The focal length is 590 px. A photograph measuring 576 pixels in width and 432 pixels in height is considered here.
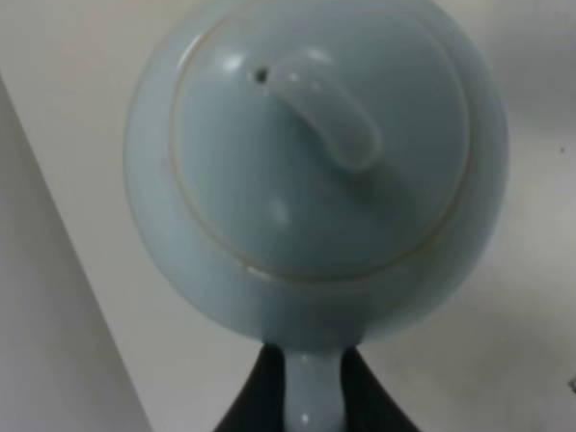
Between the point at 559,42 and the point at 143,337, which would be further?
the point at 143,337

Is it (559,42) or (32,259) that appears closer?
(559,42)

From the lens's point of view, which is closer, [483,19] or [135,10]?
[483,19]

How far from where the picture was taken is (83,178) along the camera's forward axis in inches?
14.60

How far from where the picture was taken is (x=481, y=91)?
0.195m

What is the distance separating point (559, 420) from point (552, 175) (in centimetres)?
9.2

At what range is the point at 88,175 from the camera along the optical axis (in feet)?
1.202

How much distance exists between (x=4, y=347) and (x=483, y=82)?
1.161ft

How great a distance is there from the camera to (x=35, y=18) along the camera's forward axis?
0.358 meters

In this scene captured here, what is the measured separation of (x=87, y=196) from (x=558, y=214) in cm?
28.0

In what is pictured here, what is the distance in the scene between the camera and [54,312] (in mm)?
423

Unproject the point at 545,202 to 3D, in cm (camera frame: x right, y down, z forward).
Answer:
(8.6, -0.5, 19.7)

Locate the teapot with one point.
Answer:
(317, 162)

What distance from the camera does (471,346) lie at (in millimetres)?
231

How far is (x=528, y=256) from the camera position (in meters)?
0.207

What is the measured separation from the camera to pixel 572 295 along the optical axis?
201 millimetres

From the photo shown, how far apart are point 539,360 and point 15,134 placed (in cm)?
36.0

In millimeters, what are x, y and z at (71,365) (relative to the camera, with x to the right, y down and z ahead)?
(-153, 107, 421)
